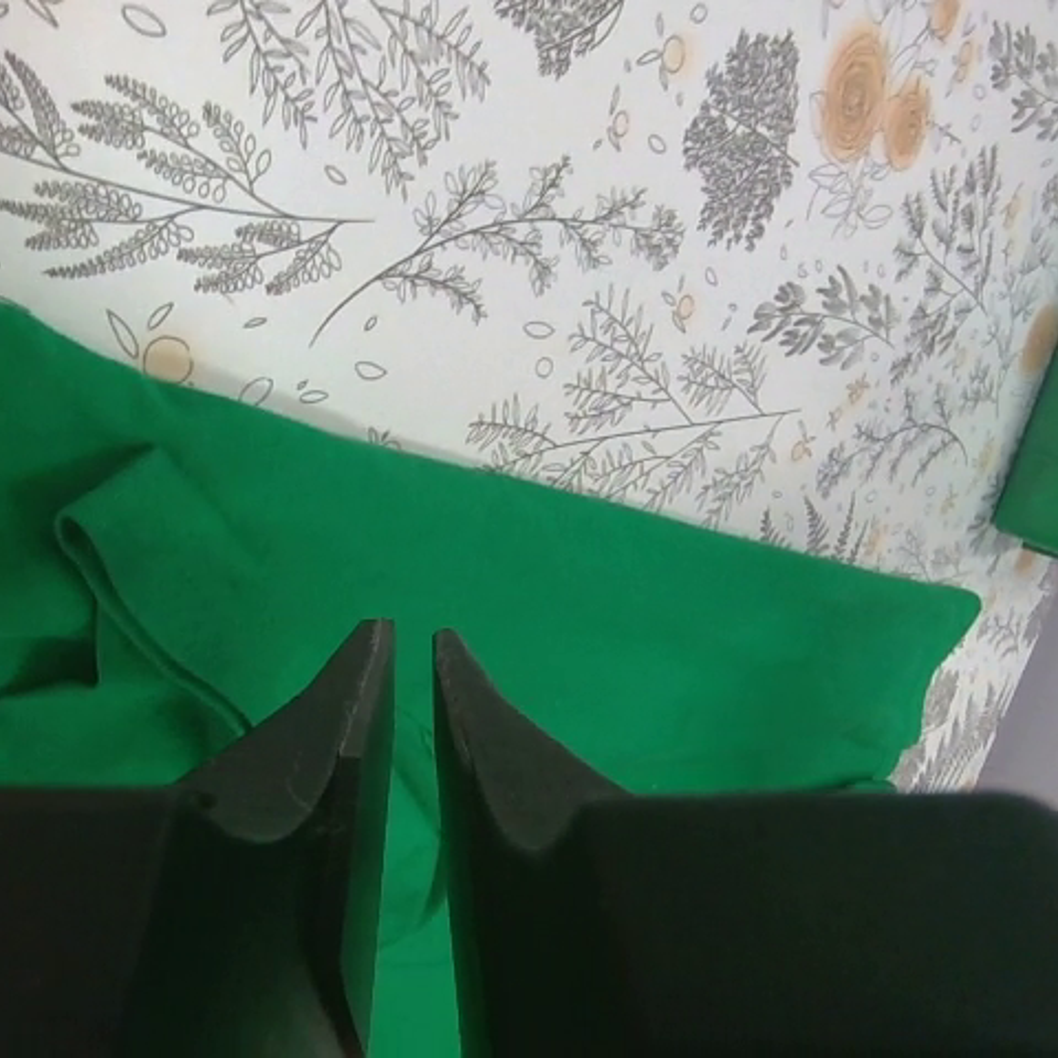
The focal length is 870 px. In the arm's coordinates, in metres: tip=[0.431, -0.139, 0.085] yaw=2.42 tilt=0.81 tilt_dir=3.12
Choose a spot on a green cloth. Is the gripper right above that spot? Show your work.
Green cloth: at (23, 560)
Going straight down, the gripper lands at: (250, 543)
Error right in the picture ~ -0.048 m
Error up in the picture ~ 0.010 m
Picture right, in the arm's axes = (cos(yaw), sin(yaw)) = (cos(2.42), sin(2.42)) = (-0.751, 0.661)
Picture up, in the arm's axes = (-sin(yaw), cos(yaw)) = (-0.661, -0.751)
Move = error right * picture right + error up * picture up = -0.048 * (-0.751, 0.661) + 0.010 * (-0.661, -0.751) = (0.029, -0.039) m
New position = tip + move = (0.431, -0.139) + (0.029, -0.039) = (0.460, -0.178) m
Length of the move = sqrt(0.029**2 + (-0.039)**2) = 0.049 m
Lined up (within 0.02 m)? 0.049 >= 0.02, so no
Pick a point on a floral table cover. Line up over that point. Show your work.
Floral table cover: at (728, 265)
Going straight down, the gripper lands at: (250, 543)
Error right in the picture ~ 0.179 m
Error up in the picture ~ 0.050 m
Picture right, in the arm's axes = (cos(yaw), sin(yaw)) = (cos(2.42), sin(2.42)) = (-0.751, 0.661)
Picture up, in the arm's axes = (-sin(yaw), cos(yaw)) = (-0.661, -0.751)
Move = error right * picture right + error up * picture up = 0.179 * (-0.751, 0.661) + 0.050 * (-0.661, -0.751) = (-0.167, 0.081) m
New position = tip + move = (0.431, -0.139) + (-0.167, 0.081) = (0.264, -0.058) m
Length of the move = sqrt((-0.167)**2 + 0.081**2) = 0.186 m
Lined up already (within 0.02 m)? 0.186 >= 0.02, so no
